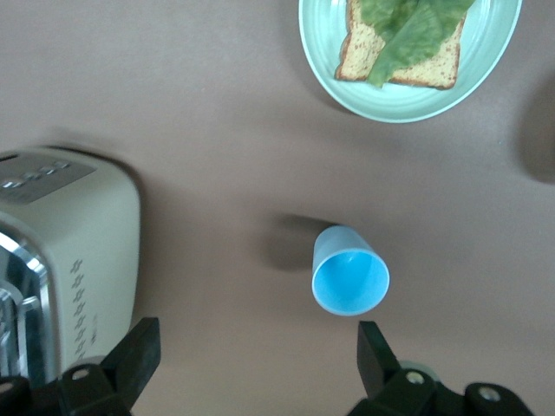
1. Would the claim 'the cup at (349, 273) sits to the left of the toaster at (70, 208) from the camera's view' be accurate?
No
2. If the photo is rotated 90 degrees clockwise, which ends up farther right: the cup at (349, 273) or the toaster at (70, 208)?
The toaster
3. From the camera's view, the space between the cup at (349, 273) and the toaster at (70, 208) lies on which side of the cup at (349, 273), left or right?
Left
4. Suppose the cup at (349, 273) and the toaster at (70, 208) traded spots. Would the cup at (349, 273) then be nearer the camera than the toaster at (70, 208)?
Yes
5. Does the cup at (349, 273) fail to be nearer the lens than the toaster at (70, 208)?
Yes
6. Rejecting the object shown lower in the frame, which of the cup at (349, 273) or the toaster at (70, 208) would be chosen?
The toaster
